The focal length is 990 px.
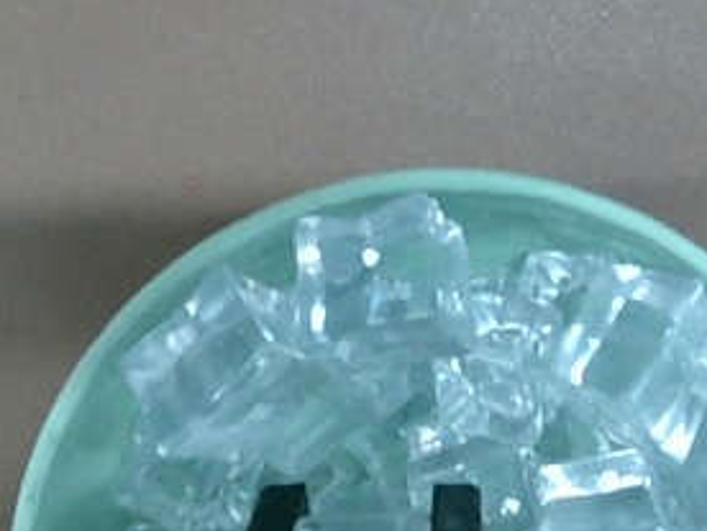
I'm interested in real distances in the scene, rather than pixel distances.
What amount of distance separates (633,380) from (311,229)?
0.189 feet

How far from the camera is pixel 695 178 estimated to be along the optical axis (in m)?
0.195

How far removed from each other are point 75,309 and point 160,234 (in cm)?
2.3

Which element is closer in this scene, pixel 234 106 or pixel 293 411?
pixel 293 411

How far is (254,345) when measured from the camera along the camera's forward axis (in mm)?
163

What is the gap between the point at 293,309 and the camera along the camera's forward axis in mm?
162

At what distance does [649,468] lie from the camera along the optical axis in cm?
16.2

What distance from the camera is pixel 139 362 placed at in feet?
0.520

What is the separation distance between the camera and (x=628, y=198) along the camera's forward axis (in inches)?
7.75

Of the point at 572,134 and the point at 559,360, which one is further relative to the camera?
the point at 572,134

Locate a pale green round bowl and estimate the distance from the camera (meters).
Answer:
(67, 447), 0.158 meters

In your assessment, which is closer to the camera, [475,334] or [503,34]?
[475,334]

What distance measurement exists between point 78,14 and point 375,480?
10.9 centimetres

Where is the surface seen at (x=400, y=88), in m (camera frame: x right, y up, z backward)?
(0.010, 0.036, -0.197)

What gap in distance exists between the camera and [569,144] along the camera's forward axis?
0.643 feet

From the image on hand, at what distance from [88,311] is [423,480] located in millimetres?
80

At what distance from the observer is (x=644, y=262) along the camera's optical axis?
156 millimetres

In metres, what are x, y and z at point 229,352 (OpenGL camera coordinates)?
(-0.020, -0.014, -0.163)
